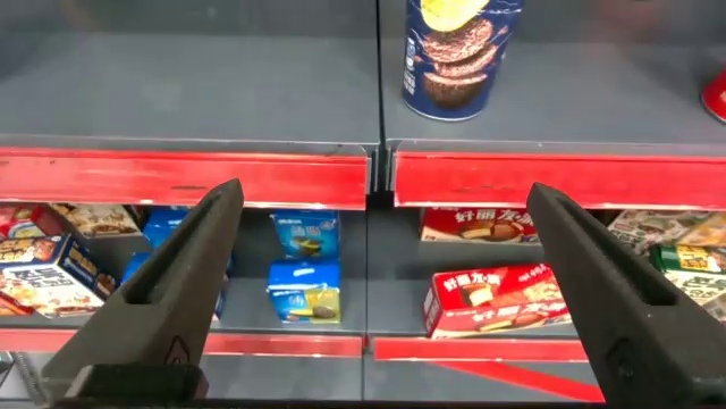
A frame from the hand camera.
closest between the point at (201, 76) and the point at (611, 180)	the point at (611, 180)
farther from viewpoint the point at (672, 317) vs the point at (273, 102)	the point at (273, 102)
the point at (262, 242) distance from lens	612 millimeters
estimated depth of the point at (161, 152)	257 millimeters
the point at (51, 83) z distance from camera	294 millimeters
